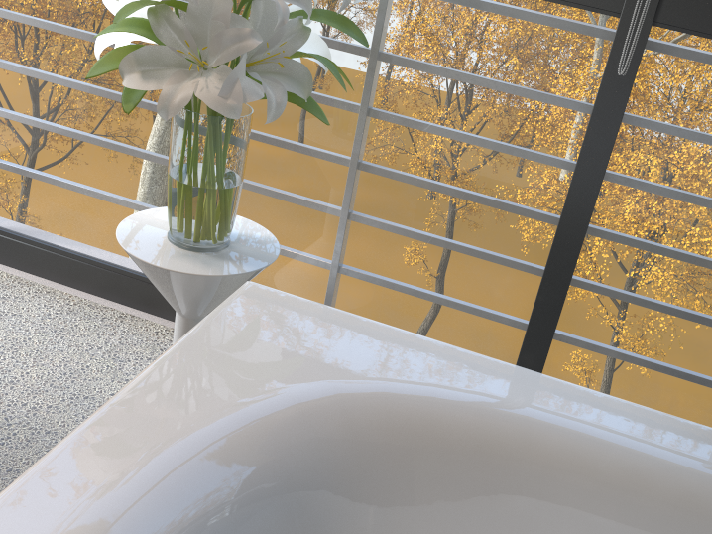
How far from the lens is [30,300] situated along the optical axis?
2.30m

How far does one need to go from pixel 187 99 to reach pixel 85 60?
35.9 metres

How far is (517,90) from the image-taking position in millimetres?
5116

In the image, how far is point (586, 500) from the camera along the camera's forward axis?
1.22 metres

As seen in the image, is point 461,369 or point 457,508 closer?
point 457,508

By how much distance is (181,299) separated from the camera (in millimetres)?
1640

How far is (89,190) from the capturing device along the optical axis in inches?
252

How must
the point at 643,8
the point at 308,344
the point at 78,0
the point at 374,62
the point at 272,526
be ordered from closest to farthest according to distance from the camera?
the point at 272,526 → the point at 308,344 → the point at 643,8 → the point at 374,62 → the point at 78,0

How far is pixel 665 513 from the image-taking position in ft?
3.93

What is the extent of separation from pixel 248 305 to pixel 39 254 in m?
1.19

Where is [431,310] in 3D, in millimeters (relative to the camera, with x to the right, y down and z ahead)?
(5334, 3037, 61633)

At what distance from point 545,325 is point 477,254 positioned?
124 inches

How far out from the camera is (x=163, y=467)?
1031 mm

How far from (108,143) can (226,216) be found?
4.95m

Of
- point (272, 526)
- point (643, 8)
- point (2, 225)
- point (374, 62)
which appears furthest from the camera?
point (2, 225)

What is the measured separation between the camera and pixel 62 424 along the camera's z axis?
186 cm

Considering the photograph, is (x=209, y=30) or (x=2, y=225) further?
(x=2, y=225)

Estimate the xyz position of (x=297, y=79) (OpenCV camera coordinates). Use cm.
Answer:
(-10, -31, 148)

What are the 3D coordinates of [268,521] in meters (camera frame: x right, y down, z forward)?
(-0.11, 0.32, 1.12)

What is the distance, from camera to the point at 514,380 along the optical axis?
1352mm

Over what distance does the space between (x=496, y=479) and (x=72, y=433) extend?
1.90 ft

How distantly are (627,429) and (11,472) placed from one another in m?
1.16

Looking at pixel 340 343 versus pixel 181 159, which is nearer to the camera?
pixel 340 343
